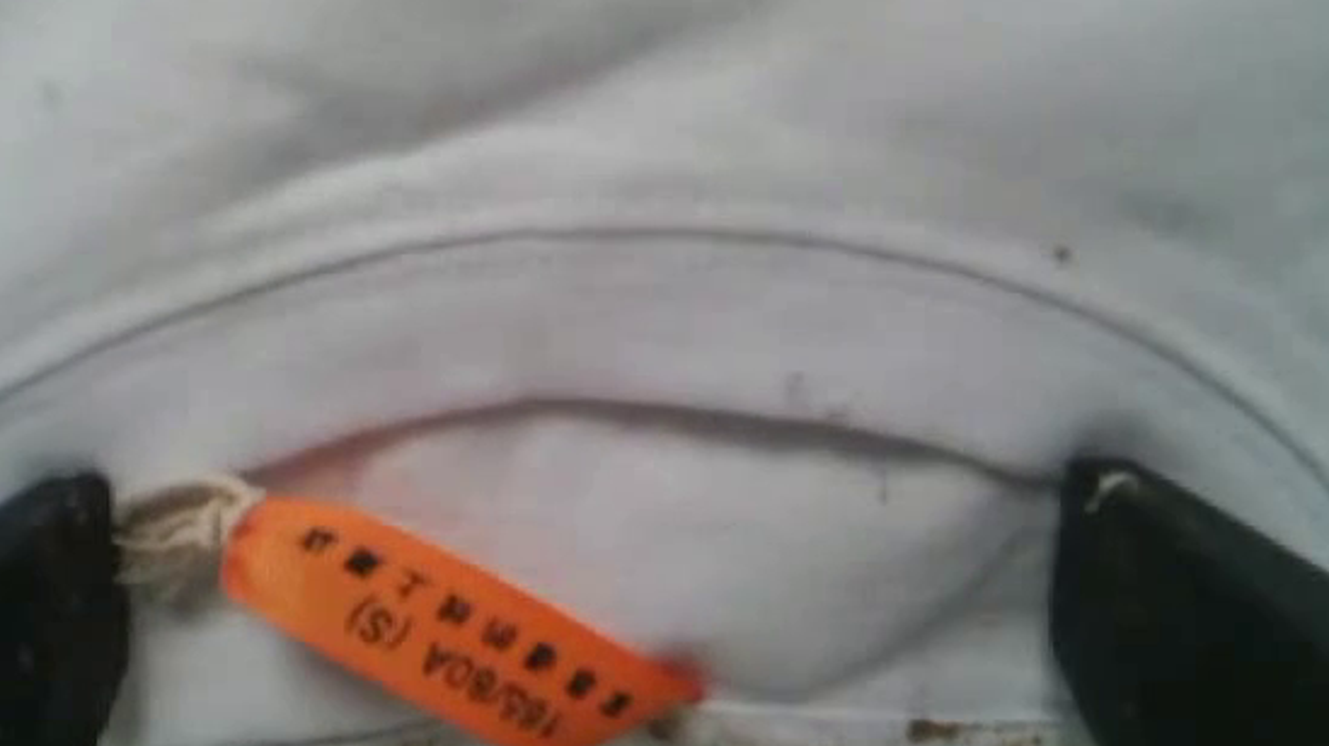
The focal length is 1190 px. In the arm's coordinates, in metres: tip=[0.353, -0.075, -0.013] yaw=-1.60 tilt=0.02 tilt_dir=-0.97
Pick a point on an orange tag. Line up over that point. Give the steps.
Orange tag: at (444, 628)
Spot straight below the gripper: (587, 550)
Offset right in the picture: about -0.014 m
Offset up in the picture: about -0.001 m
Picture right, in the arm's axes = (cos(yaw), sin(yaw)) = (cos(-1.60), sin(-1.60)) = (-0.029, -1.000)
Picture up, in the arm's axes = (-sin(yaw), cos(yaw)) = (1.000, -0.029)
Move = offset right * picture right + offset up * picture up = -0.014 * (-0.029, -1.000) + (-0.001) * (1.000, -0.029) = (-0.001, 0.014) m
Goal = tip + move = (0.353, -0.075) + (-0.001, 0.014) = (0.352, -0.061) m
Distance to move = sqrt((-0.001)^2 + 0.014^2) = 0.014 m
Lined up already (within 0.02 m)? 0.014 < 0.02, so yes
